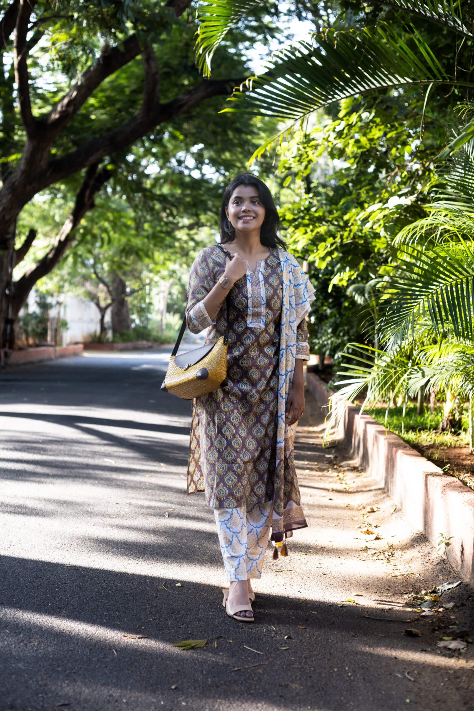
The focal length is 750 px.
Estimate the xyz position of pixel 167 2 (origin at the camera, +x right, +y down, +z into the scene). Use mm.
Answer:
(-1102, -5589, 11898)

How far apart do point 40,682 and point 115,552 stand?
4.92ft

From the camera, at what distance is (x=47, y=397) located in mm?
11164

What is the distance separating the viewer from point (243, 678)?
257 cm

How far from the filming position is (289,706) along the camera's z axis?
238 centimetres

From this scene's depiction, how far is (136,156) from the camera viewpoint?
18578mm

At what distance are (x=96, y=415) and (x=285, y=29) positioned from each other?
9.24 m

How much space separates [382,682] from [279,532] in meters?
0.96

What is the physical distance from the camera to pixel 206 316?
3.24m

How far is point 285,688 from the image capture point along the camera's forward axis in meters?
2.51

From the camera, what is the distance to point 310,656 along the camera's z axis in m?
2.77

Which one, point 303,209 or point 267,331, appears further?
point 303,209

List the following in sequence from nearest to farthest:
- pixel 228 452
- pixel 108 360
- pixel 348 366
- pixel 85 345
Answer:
pixel 228 452, pixel 348 366, pixel 108 360, pixel 85 345

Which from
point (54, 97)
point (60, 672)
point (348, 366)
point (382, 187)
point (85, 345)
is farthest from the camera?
point (85, 345)

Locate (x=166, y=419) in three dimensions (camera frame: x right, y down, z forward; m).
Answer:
(-0.89, 0.81, 9.52)

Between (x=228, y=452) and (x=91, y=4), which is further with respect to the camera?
(x=91, y=4)

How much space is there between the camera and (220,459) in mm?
3289

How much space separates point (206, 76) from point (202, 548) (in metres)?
3.36

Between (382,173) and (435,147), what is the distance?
4.10ft

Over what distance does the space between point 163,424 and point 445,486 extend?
221 inches

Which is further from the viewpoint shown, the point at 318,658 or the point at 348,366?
the point at 348,366

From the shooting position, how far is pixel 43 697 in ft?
7.73

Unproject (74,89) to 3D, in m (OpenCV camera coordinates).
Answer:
(-2.68, -4.40, 12.43)
